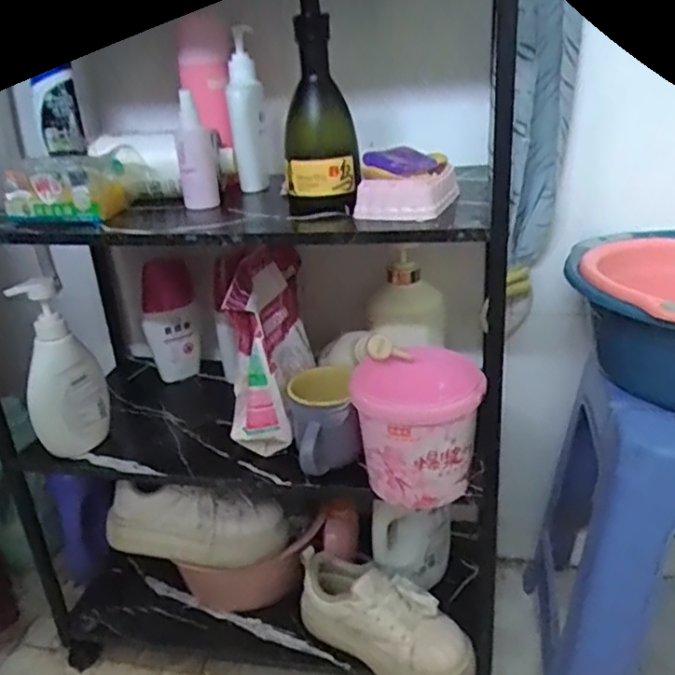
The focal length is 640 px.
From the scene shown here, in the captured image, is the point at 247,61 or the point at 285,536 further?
the point at 285,536

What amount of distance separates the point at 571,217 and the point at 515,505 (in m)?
0.49

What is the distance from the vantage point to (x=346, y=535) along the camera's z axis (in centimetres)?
93.2

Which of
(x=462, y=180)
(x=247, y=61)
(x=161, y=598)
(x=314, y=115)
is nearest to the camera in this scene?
(x=314, y=115)

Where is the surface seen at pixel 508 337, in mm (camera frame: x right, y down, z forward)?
(241, -1, 905)

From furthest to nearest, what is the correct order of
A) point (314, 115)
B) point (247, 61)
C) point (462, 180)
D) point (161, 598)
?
point (161, 598) > point (462, 180) > point (247, 61) > point (314, 115)

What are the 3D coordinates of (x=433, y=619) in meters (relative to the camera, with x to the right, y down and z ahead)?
(0.120, 0.350, 0.799)

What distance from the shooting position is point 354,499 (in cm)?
94.5

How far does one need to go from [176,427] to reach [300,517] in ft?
0.74

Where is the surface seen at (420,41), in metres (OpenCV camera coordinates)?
(0.092, -0.328, 0.713)

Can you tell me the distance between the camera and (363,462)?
718 mm

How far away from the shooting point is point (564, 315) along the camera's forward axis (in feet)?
2.94

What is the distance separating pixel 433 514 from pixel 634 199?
19.50 inches

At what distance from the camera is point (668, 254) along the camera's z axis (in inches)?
27.82

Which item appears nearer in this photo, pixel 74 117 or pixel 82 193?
pixel 82 193

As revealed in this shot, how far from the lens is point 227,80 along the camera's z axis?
0.77 meters

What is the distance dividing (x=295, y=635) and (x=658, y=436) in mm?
560

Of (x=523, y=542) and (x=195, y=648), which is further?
(x=523, y=542)

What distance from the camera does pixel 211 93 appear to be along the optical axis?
2.475 feet

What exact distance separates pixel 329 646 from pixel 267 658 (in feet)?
0.29

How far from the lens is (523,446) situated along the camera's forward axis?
1008mm

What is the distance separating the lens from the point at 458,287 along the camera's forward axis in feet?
2.81

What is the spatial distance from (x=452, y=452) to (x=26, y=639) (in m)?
0.74
